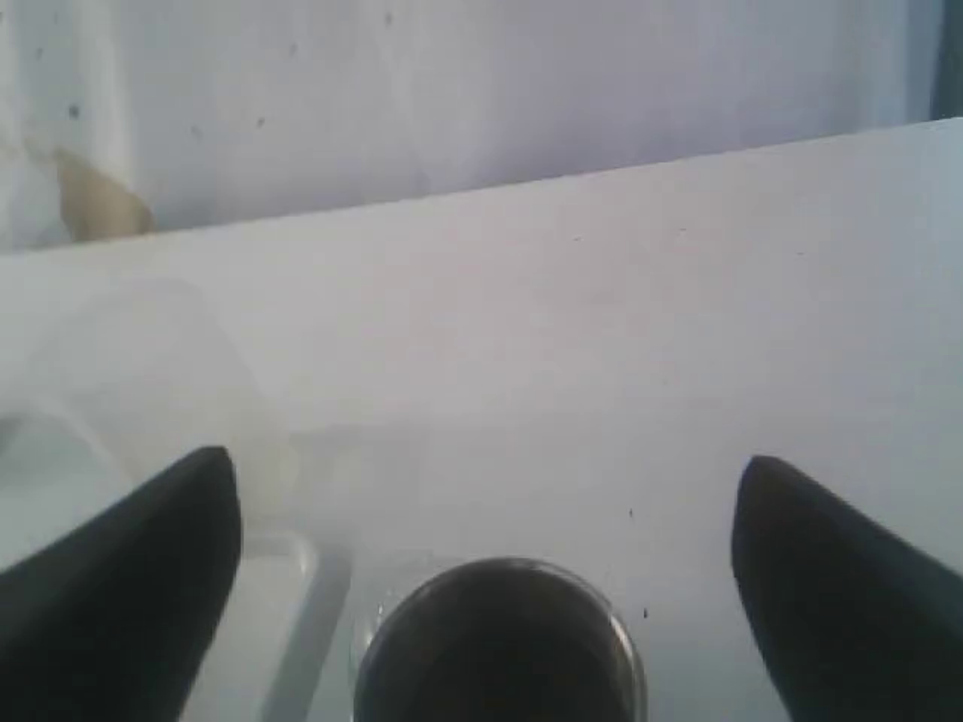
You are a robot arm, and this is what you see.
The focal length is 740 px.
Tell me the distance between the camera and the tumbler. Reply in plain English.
267 millimetres or so.

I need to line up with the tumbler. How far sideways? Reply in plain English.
Roughly 6 millimetres right.

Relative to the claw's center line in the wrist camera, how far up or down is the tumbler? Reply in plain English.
You need 128 millimetres down.

